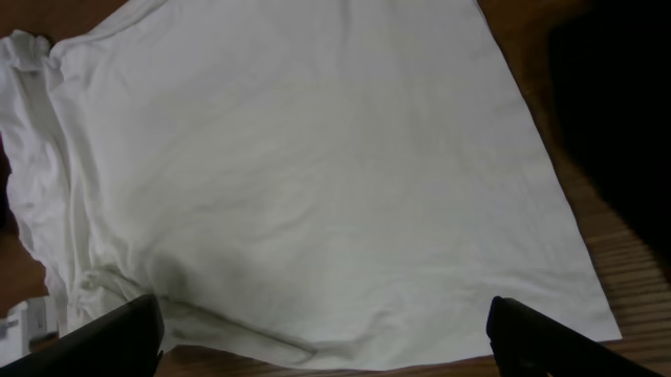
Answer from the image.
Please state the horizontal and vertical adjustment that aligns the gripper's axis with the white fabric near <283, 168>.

Left by 5.0 cm / down by 5.3 cm.

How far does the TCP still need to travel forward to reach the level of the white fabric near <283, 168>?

Approx. 24.7 cm.

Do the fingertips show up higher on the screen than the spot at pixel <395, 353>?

Yes.

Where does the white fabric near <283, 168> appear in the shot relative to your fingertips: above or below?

Above.

